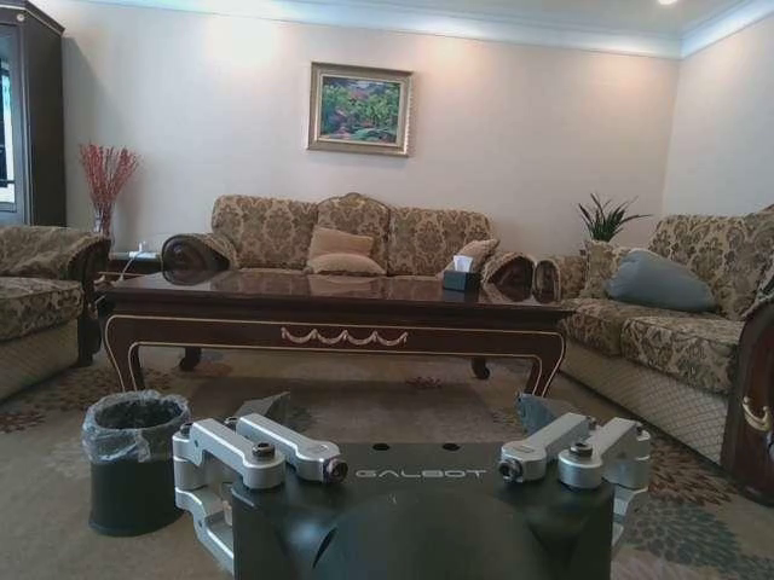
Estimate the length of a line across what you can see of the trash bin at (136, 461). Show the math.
Actual span ≈ 35.5 cm
Opposite edges: (136, 392), (136, 535)
Span in pixels = 535 - 392 = 143 px
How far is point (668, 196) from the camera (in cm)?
387.1
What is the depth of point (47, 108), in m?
3.259
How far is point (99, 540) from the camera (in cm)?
108.3
